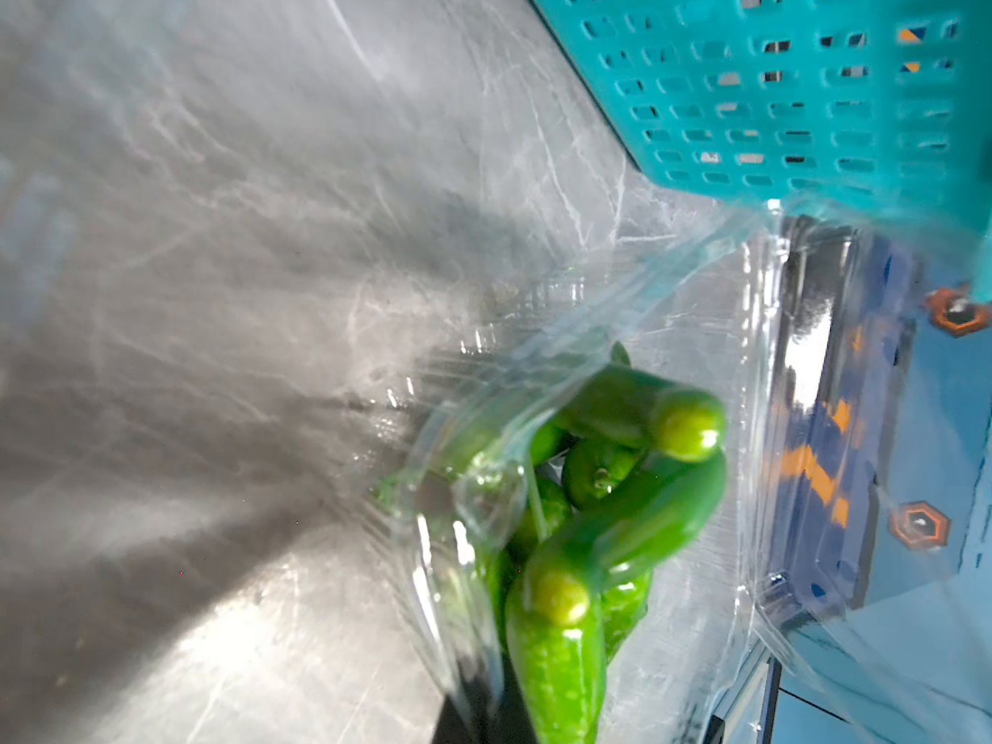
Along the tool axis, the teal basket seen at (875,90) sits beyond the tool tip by 59 mm.
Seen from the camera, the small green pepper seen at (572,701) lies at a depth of 89 mm.
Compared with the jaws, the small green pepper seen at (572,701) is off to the right.
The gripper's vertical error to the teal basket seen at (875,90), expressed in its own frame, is 96 mm up.
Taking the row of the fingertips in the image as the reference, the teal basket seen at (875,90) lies above it.
